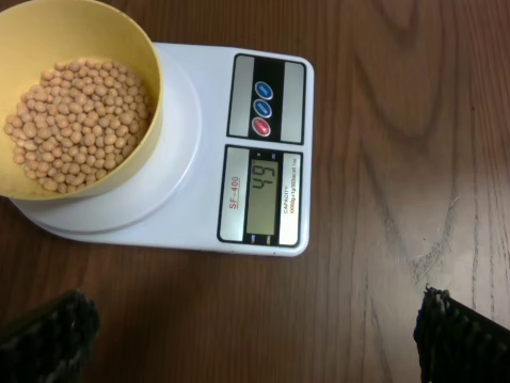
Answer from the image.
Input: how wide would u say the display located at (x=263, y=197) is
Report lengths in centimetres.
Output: 1.9 centimetres
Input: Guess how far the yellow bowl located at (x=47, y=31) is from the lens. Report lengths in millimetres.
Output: 210 millimetres
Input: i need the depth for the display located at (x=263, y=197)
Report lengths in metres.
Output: 0.239 metres
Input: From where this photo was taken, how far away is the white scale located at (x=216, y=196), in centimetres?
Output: 23.5 centimetres
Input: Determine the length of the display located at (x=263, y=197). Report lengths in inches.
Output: 2.0 inches
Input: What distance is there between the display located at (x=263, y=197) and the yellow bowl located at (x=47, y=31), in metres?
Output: 0.170 metres
